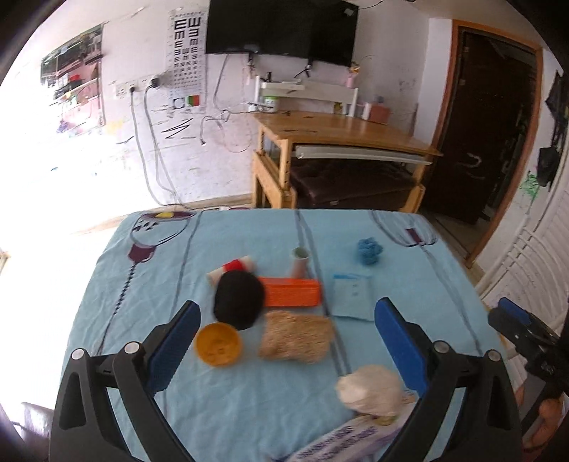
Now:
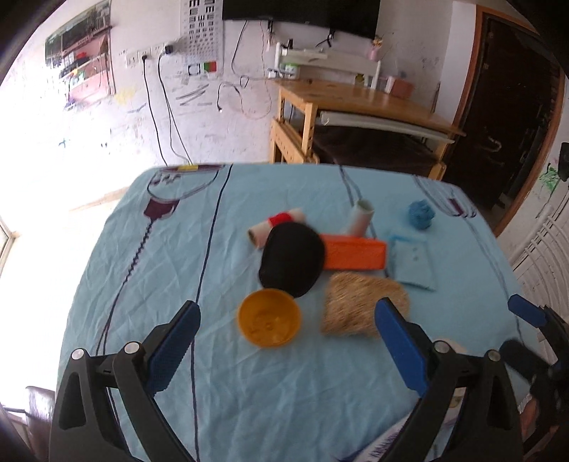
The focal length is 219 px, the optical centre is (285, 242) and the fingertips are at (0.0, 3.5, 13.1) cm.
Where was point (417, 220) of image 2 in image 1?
[363, 257]
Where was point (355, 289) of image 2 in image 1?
[284, 324]
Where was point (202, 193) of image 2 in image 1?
[174, 240]
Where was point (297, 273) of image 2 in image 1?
[239, 312]
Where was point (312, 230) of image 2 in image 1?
[253, 276]
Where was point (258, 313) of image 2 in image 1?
[213, 341]
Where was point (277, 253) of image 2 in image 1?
[224, 296]
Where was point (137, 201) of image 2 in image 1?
[122, 245]
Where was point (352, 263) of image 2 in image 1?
[289, 301]
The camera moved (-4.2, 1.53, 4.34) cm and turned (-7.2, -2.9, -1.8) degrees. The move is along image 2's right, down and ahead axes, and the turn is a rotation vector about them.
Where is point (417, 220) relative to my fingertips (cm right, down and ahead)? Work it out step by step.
In image 1: (363, 257)
Lens distortion: too large to triangulate
Depth: about 22.9 cm
Right of the camera: about 15.9 cm
Down from the camera: about -2.6 cm
From the fingertips = (right, down, depth) - fingertips = (15.9, -2.6, 22.9) - (0.0, 3.5, 13.1) = (15.9, -6.1, 9.8) cm
Between the fingers? no
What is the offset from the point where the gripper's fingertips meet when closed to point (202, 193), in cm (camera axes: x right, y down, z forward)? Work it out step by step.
In image 1: (174, 240)
Lens distortion: too large to triangulate
Depth: about 24.4 cm
Right of the camera: about -10.0 cm
Down from the camera: about -5.9 cm
From the fingertips = (right, down, depth) - fingertips = (-10.0, -5.9, 24.4) - (0.0, 3.5, 13.1) = (-10.0, -9.4, 11.3) cm
Between the fingers? no
